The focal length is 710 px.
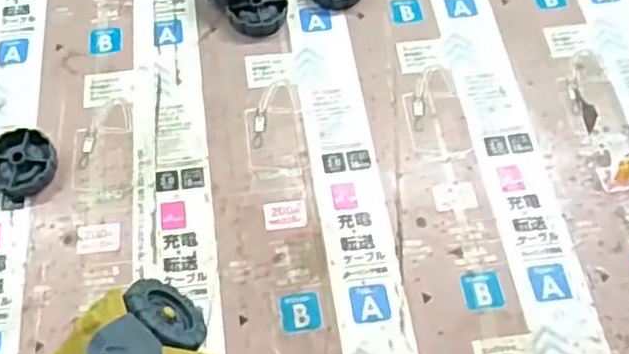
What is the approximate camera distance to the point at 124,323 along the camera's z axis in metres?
0.27

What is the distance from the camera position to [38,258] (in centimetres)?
37.5

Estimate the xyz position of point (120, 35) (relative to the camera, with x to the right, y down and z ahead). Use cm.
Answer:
(-12.3, -9.0, 44.2)

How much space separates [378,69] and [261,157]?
0.09m

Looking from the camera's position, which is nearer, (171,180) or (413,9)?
(171,180)

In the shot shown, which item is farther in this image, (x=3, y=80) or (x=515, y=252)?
(x=3, y=80)

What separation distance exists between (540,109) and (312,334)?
0.20 m

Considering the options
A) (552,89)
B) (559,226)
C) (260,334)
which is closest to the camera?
(260,334)

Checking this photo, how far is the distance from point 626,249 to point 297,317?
0.18 metres

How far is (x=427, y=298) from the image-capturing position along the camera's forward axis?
1.221ft

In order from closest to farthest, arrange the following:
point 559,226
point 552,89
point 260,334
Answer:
point 260,334, point 559,226, point 552,89

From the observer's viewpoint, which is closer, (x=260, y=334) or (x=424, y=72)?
(x=260, y=334)

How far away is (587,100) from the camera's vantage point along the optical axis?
433 millimetres

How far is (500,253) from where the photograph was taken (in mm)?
385

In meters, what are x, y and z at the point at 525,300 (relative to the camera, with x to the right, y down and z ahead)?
(0.109, 0.064, 0.374)

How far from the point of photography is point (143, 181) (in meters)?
0.40

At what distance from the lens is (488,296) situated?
0.38 metres

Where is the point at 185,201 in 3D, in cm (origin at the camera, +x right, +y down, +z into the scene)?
(-7.2, 1.4, 39.1)

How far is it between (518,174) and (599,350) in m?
0.10

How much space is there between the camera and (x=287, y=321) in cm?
36.3

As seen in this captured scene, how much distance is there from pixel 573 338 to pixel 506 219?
0.229ft

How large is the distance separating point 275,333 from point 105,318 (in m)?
0.11

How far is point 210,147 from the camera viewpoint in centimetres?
40.8
